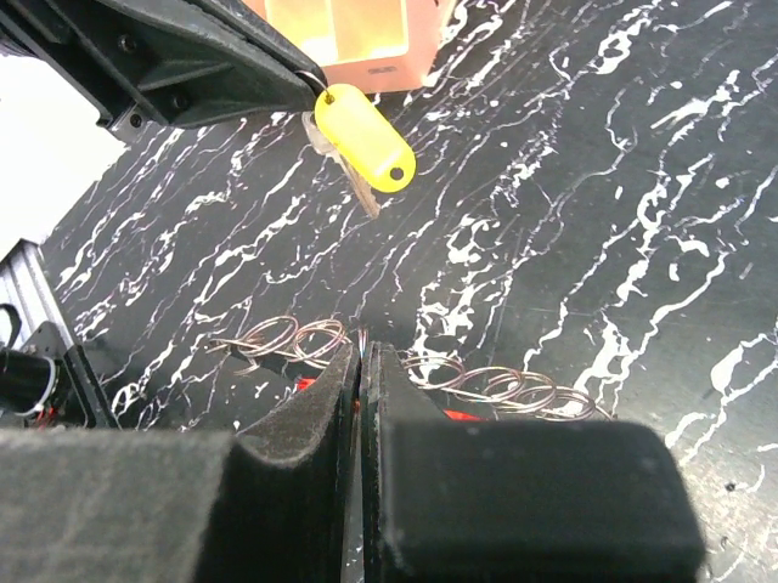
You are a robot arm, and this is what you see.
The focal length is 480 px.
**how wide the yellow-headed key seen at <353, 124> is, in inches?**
0.9 in

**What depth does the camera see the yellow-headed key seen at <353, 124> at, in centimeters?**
18.9 cm

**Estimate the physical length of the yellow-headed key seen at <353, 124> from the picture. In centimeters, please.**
4.9 cm

